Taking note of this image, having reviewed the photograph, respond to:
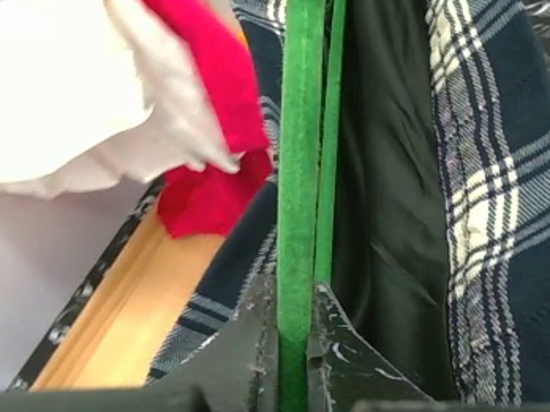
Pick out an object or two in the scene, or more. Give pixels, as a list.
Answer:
- green hanger (302, 120)

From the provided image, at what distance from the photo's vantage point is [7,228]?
2.912 feet

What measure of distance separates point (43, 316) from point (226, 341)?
940 millimetres

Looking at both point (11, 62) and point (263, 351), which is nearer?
point (263, 351)

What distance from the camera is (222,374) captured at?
87mm

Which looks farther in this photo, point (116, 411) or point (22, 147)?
point (22, 147)

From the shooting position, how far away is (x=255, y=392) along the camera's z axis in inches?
3.22

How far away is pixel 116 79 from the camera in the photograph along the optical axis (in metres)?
0.532

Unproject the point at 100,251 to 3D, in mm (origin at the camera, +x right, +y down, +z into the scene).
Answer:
(-281, 75, 1012)

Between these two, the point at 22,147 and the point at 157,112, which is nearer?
the point at 157,112

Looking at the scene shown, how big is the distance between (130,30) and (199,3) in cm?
6.3

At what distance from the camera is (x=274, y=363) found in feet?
0.323

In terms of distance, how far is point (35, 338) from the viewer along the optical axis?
96.0 cm

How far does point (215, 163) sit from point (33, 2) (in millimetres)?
217

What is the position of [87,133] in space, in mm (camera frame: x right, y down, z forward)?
(-174, -68, 586)

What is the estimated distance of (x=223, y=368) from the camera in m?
0.090

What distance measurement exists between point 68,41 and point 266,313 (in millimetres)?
457

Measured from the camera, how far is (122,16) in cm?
51.2
